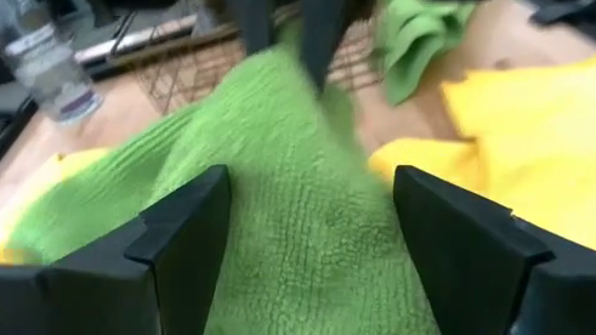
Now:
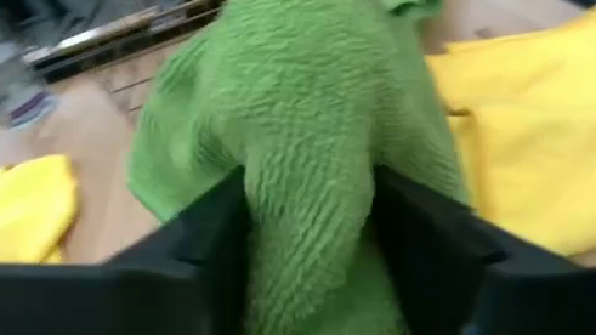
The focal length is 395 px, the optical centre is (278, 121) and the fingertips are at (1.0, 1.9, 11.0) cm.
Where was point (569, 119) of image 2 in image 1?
[570, 153]
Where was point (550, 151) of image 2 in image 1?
[551, 180]
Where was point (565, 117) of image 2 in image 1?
[564, 151]
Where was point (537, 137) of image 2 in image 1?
[538, 167]
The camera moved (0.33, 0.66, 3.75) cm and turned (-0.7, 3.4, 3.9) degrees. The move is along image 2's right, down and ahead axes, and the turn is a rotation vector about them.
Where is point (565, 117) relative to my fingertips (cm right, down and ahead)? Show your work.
Match in image 1: (564, 151)
Lens distortion: small
With the camera's turn undone = (564, 151) rotated by (0.7, -3.4, -3.9) degrees = (531, 127)
Disparity in x = 531 - 565 = -34 px
Pixels from centre = 531 - 278 = 253 px
Depth = (focal length · move right - pixels from centre · move ahead) / disparity = (395 · 0.33 - 253 · 3.75) / (-34) = (130.35 - 948.75) / (-34) = -818.4 / (-34) = 24.1 cm
Right of the camera ≈ 17.7 cm
Down from the camera ≈ -0.3 cm
From the fingertips = (right, down, depth) - fingertips = (17.7, -0.3, 24.1) - (1.0, 1.9, 11.0) = (16.7, -2.2, 13.1) cm
Would the fingertips close on that exact spot? no
